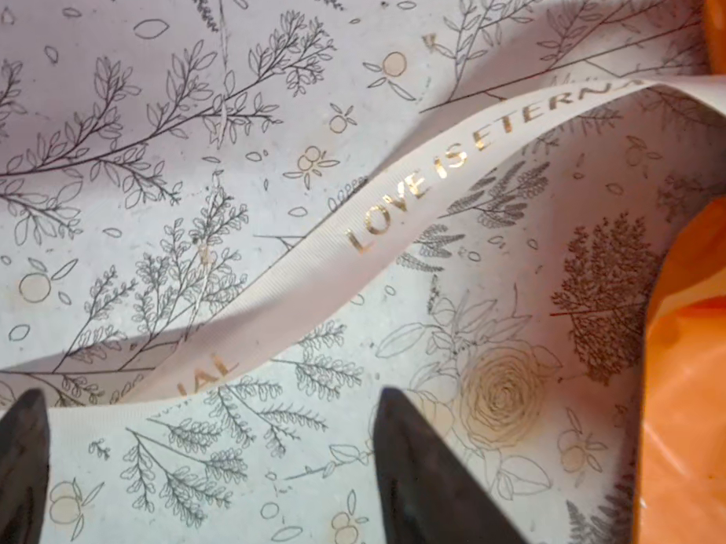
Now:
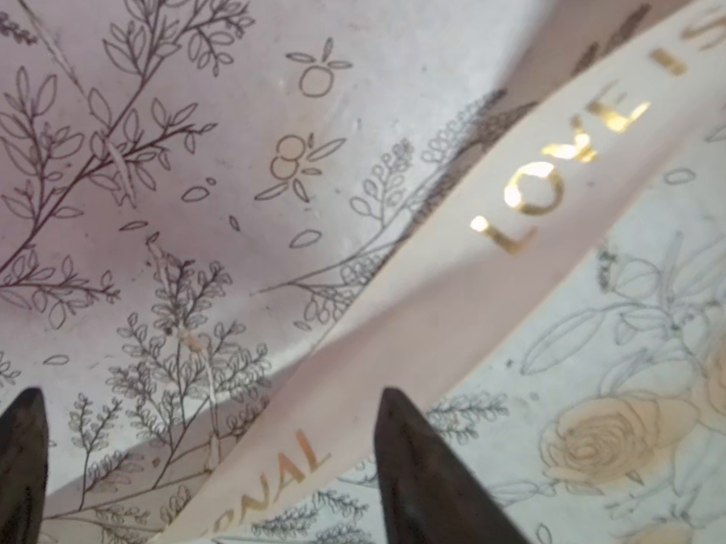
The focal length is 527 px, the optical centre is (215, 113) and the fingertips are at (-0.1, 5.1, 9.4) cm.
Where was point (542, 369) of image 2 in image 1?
[386, 356]
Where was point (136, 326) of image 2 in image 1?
[177, 228]
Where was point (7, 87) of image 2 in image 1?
[188, 46]
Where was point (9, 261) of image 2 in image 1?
[126, 147]
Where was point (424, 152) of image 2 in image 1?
[371, 187]
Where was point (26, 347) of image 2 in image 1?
[98, 213]
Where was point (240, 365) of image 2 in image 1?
[226, 285]
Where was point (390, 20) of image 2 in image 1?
[380, 111]
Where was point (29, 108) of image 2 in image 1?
[193, 63]
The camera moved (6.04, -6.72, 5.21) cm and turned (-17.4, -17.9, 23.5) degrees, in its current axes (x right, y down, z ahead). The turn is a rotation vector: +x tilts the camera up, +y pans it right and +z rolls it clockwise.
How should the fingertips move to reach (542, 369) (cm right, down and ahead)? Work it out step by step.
Same point in image 1: (386, 356)
Lens distortion: small
Corrected for the turn = (386, 356) rotated by (17.4, 17.9, -23.5) degrees = (636, 80)
Shift in y = 80 - 369 = -289 px
Pixels from centre = 80 - 113 = -33 px
Depth = (focal length * move down - pixels from centre * move ahead) / shift = (527 * (-6.72) - (-33) * 5.21) / (-289) = (-3541.44 - (-171.93)) / (-289) = -3369.51 / (-289) = 11.7 cm
Right of the camera ≈ 7.3 cm
Down from the camera ≈ 5.3 cm
From the fingertips = (right, down, depth) - fingertips = (7.3, 5.3, 11.7) - (-0.1, 5.1, 9.4) = (7.4, 0.2, 2.3) cm
Would the fingertips close on that exact spot? no
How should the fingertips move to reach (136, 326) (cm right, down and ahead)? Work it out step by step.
Same point in image 1: (177, 228)
Lens distortion: small
Corrected for the turn = (177, 228) rotated by (17.4, 17.9, -23.5) degrees = (357, 42)
Shift in y = 42 - 326 = -284 px
Pixels from centre = 42 - 113 = -71 px
Depth = (focal length * move down - pixels from centre * move ahead) / shift = (527 * (-6.72) - (-71) * 5.21) / (-284) = (-3541.44 - (-369.91)) / (-284) = -3171.53 / (-284) = 11.2 cm
Right of the camera ≈ -1.7 cm
Down from the camera ≈ 4.2 cm
From the fingertips = (right, down, depth) - fingertips = (-1.7, 4.2, 11.2) - (-0.1, 5.1, 9.4) = (-1.6, -0.9, 1.8) cm
Would the fingertips close on that exact spot? no
